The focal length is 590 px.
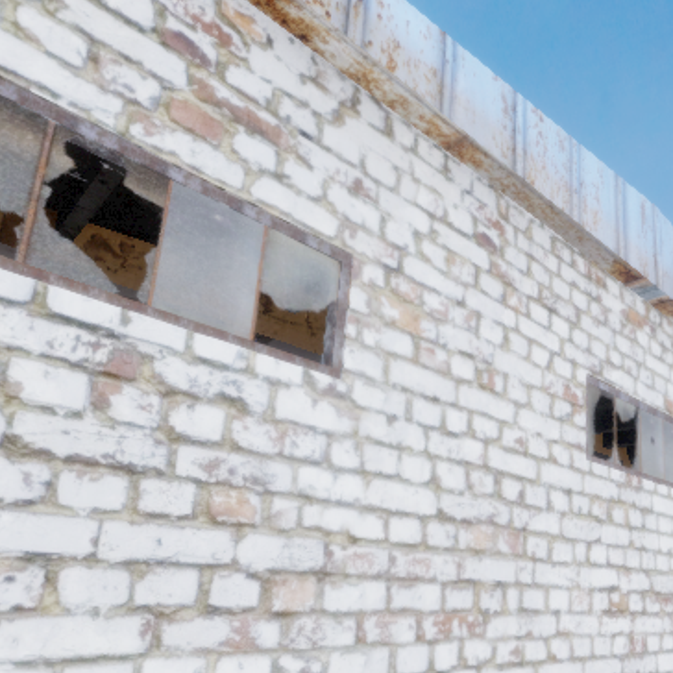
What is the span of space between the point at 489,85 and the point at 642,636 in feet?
21.0

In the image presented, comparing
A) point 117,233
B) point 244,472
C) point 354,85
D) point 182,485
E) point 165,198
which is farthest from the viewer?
point 117,233

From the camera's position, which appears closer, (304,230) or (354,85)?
(304,230)

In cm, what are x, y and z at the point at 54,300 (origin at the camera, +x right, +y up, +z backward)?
(-150, 16, -348)

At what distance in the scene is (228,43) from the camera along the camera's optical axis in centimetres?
469

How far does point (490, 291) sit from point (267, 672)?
406 cm

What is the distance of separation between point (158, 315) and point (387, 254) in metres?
2.10

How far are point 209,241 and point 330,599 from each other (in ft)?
19.3

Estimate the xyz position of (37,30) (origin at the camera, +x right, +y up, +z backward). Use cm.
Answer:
(-164, 166, -387)

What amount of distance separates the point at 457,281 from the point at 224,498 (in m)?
3.09

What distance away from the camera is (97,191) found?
7143 millimetres

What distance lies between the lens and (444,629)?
4.50 meters

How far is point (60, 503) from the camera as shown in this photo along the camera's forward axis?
3.19m

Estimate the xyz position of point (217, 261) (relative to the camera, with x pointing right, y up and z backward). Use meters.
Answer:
(-1.57, 0.94, -8.58)

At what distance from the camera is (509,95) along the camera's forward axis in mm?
6406

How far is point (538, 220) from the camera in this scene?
22.4ft

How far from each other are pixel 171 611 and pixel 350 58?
14.3 feet

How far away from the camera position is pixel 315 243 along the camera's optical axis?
4.74m

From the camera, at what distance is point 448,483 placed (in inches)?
194

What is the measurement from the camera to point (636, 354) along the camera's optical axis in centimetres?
769

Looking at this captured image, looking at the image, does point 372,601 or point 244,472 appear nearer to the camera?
point 244,472

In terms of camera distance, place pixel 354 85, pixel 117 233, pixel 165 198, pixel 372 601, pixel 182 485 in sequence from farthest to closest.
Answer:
pixel 117 233
pixel 165 198
pixel 354 85
pixel 372 601
pixel 182 485

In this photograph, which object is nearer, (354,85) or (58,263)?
(354,85)
